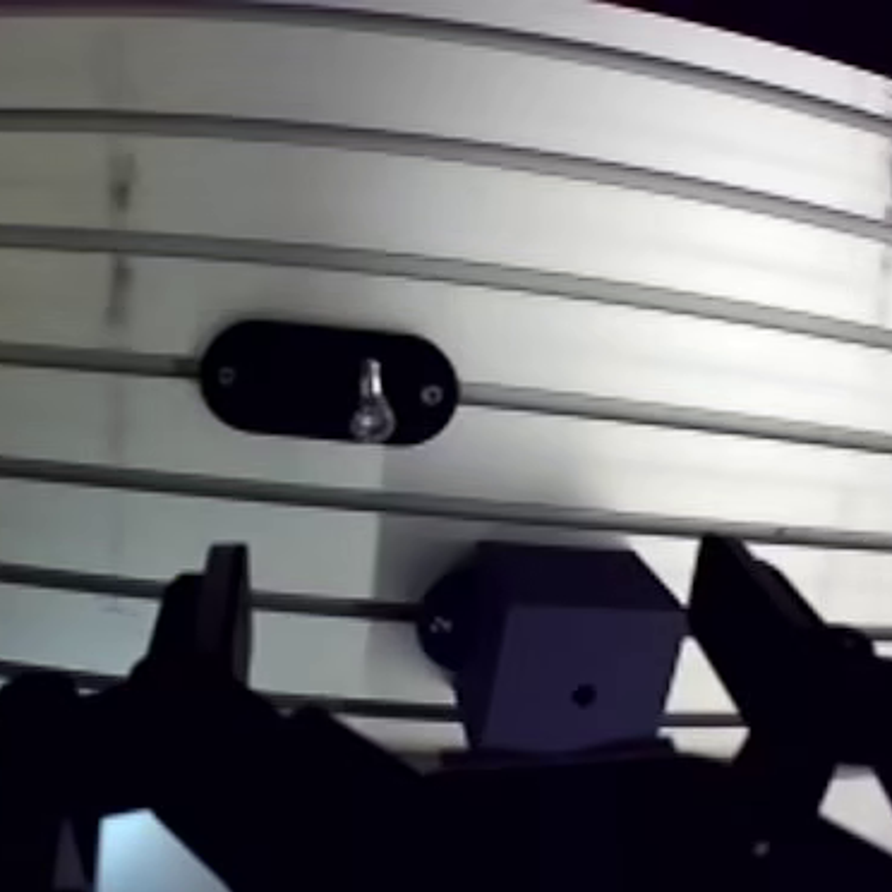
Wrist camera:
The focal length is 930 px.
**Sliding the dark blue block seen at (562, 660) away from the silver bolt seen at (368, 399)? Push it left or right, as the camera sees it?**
right

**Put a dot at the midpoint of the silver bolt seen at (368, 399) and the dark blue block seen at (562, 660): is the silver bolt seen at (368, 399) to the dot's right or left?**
left

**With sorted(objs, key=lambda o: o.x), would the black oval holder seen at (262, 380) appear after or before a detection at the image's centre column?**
before

